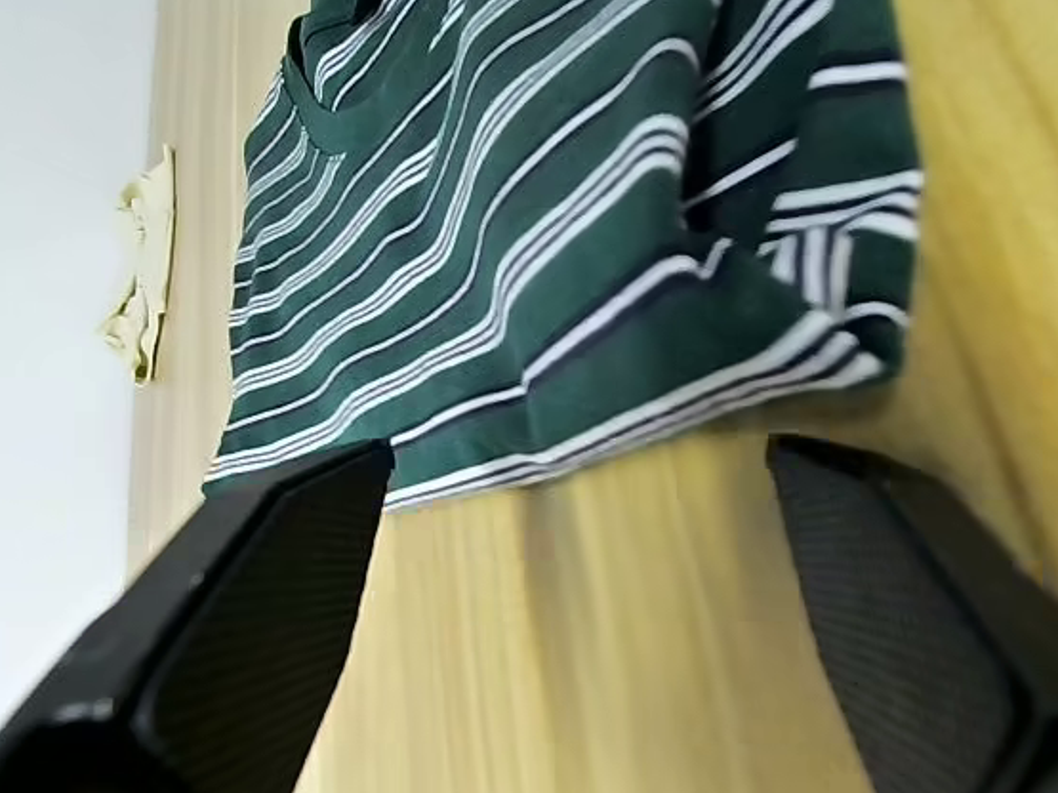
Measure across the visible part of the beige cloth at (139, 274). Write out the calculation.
Physical size ~ 18.7 cm
Edges: (127, 363), (155, 166)
Size in the image = sqrt((155 - 127)**2 + (363 - 166)**2) = 199 px
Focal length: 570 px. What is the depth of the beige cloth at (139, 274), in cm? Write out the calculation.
Depth = focal length * physical size / size in the image = 570 * 18.7 / 199 = 53.6 cm
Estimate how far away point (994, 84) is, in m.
0.087
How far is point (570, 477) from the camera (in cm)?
14.0
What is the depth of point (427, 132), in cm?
19.5
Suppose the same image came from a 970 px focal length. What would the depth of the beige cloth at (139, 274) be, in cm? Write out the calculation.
Depth = focal length * physical size / size in the image = 970 * 18.7 / 199 = 91.2 cm
